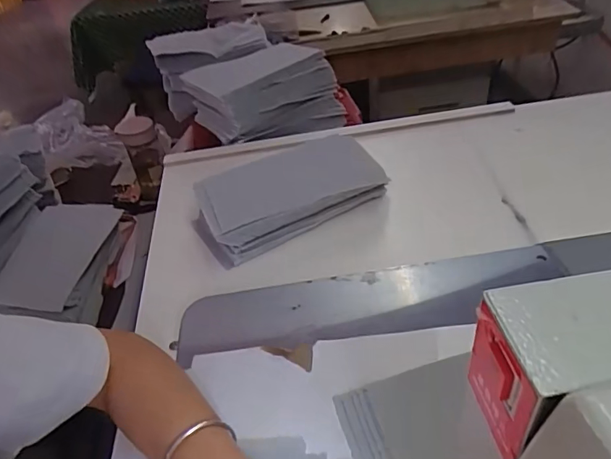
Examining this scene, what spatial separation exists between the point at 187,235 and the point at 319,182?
237mm

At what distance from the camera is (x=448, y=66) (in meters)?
1.11

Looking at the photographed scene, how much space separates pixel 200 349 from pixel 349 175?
307mm

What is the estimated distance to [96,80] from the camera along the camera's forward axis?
2.28 m

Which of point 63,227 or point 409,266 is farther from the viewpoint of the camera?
point 63,227

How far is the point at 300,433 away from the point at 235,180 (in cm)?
39.9

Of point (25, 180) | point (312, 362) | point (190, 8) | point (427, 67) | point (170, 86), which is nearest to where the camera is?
point (312, 362)

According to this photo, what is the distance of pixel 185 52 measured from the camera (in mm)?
815

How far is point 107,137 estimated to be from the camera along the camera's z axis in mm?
1037

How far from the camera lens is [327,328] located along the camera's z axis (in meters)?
0.48

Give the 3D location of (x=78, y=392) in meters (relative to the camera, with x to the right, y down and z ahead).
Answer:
(-0.157, 0.113, 0.332)

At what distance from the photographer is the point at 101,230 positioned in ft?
2.59

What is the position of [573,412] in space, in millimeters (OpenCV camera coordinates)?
(74, 50, 132)

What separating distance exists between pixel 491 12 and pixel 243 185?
2.415ft

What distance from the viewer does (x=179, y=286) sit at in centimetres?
76.3

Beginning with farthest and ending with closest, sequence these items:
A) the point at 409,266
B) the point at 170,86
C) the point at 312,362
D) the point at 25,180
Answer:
1. the point at 170,86
2. the point at 25,180
3. the point at 409,266
4. the point at 312,362

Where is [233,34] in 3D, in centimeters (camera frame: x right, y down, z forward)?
(-13.7, -36.9, 90.9)

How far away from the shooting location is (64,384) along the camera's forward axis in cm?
32.1

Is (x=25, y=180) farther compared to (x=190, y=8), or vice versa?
(x=190, y=8)

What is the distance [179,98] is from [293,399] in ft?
2.07

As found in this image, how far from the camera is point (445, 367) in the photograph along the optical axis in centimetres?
40.4

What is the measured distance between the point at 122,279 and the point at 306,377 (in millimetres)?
487

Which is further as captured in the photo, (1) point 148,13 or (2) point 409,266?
(1) point 148,13
